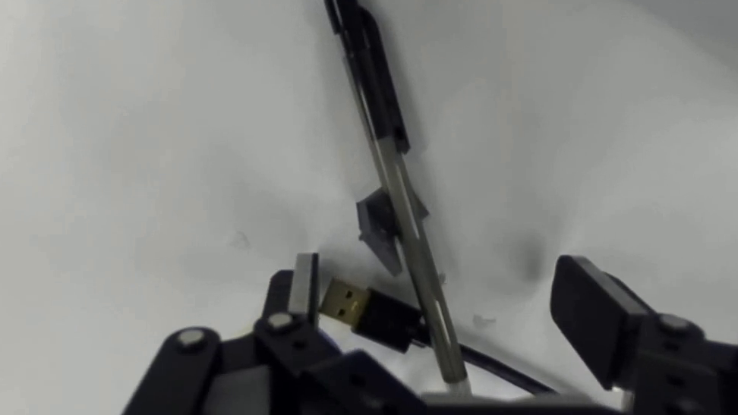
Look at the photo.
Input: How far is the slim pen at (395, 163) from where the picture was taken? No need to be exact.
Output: about 15 centimetres
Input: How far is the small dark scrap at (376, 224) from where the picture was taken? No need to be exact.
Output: about 15 centimetres
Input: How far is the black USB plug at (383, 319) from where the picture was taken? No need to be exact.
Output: about 16 centimetres
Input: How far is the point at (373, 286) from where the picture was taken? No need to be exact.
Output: about 17 centimetres
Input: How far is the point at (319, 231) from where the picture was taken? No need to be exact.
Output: about 16 centimetres
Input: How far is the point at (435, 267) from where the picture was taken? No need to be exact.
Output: about 16 centimetres
